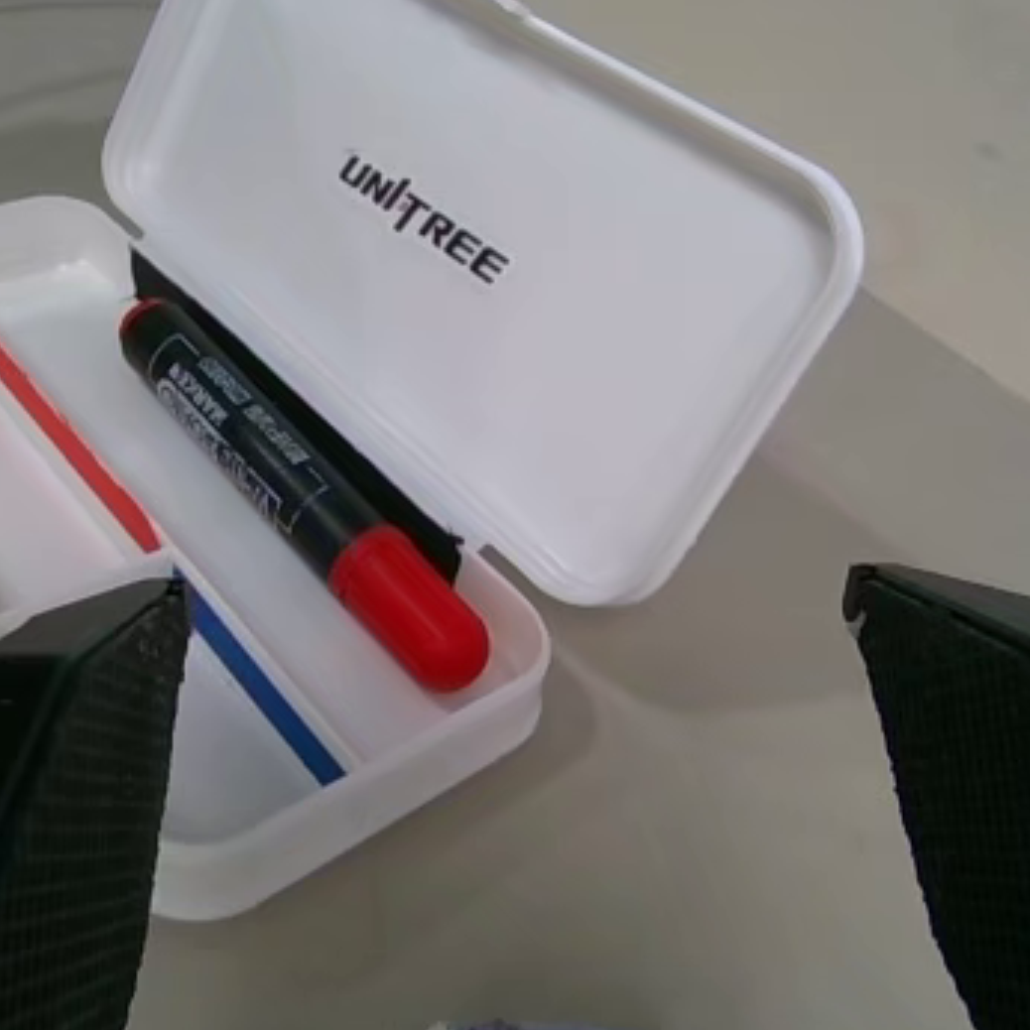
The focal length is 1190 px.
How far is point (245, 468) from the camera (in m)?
0.21
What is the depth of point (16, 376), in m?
0.23
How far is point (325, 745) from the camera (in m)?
0.18
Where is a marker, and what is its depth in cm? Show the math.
Location: (290, 483)
Endpoints: (272, 524), (331, 466)
Apparent span = √((331 − 272)² + (524 − 466)²) = 83 px
True span ≈ 1.5 cm
Depth = focal length × true span ÷ apparent span = 1190 × 1.5 ÷ 83 = 21.5 cm
